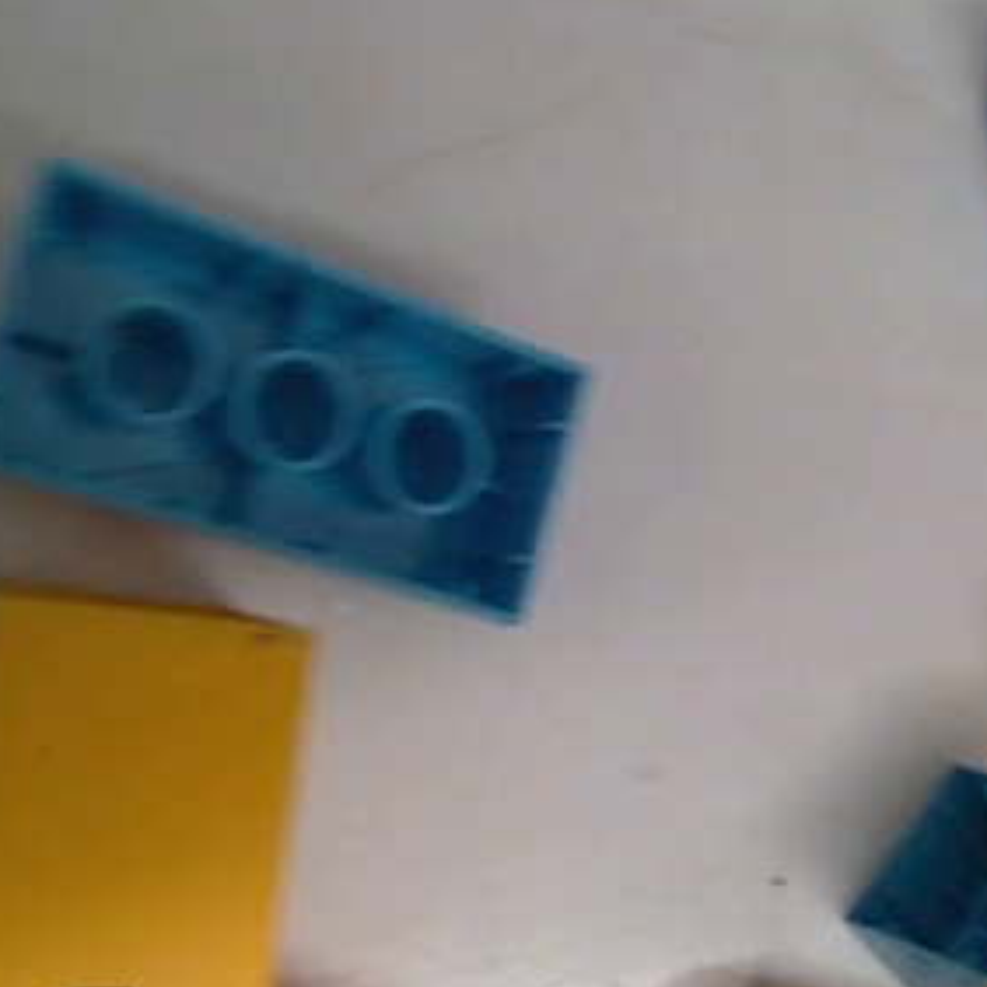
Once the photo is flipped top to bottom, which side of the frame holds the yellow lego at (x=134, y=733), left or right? left
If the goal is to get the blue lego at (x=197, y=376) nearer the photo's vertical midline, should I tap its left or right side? left
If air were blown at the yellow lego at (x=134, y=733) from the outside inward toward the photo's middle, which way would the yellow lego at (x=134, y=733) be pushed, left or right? right
